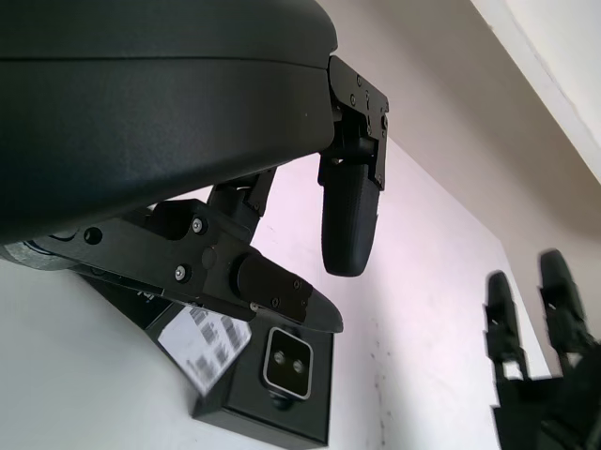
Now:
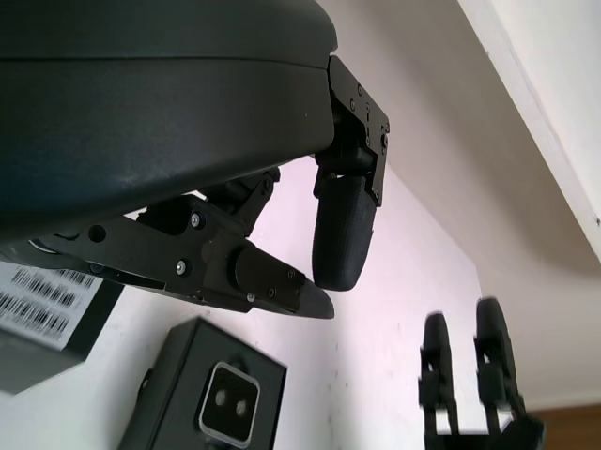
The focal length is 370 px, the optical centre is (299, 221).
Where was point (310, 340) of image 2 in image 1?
[350, 313]
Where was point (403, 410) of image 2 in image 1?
[444, 376]
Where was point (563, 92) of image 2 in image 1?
[572, 58]
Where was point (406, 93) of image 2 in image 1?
[416, 78]
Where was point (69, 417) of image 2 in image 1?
[153, 378]
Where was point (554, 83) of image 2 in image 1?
[562, 51]
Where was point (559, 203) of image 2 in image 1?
[580, 170]
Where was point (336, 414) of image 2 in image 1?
[381, 380]
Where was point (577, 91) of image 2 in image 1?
[585, 55]
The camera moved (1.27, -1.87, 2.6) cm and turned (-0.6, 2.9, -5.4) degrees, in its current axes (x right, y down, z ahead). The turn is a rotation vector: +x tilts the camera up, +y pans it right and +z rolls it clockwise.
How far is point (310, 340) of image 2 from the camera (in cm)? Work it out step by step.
Match in image 1: (350, 313)
Lens distortion: small
Corrected for the turn = (350, 313) rotated by (0.6, -2.9, 5.4) degrees = (322, 312)
Disparity in y = 312 - 340 = -28 px
Pixels from centre = 312 - 221 = 91 px
Depth = (focal length * move down - pixels from centre * move ahead) / disparity = (370 * (-1.87) - 91 * 2.6) / (-28) = (-691.9 - 236.6) / (-28) = -928.5 / (-28) = 33.2 cm
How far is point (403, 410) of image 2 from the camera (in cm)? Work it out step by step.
Match in image 1: (444, 376)
Lens distortion: small
Corrected for the turn = (444, 376) rotated by (0.6, -2.9, 5.4) degrees = (408, 381)
Disparity in y = 381 - 410 = -29 px
Pixels from centre = 381 - 221 = 160 px
Depth = (focal length * move down - pixels from centre * move ahead) / disparity = (370 * (-1.87) - 160 * 2.6) / (-29) = (-691.9 - 416) / (-29) = -1107.9 / (-29) = 38.2 cm
